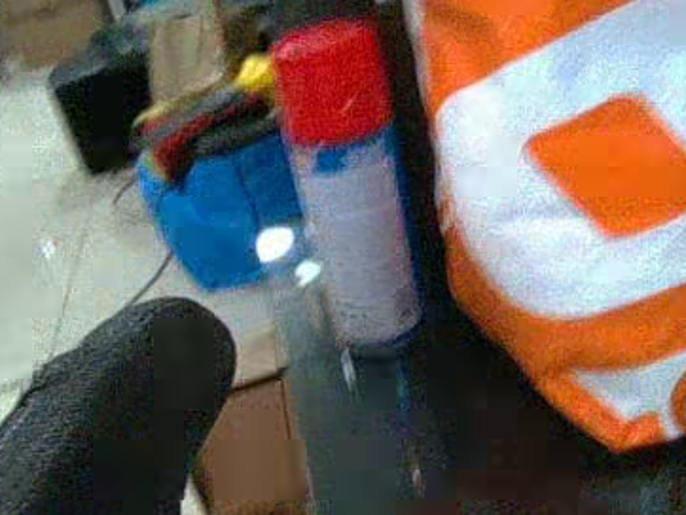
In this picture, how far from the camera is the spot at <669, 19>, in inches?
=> The depth is 10.6 inches.
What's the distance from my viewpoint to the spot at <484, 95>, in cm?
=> Roughly 31.2 centimeters.
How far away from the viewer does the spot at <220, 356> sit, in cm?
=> Looks like 10.1 centimeters.
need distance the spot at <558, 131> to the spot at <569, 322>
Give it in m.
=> Just about 0.088 meters.
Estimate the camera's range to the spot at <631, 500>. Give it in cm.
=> I'd say 33.8 centimeters.
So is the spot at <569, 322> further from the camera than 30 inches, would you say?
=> No
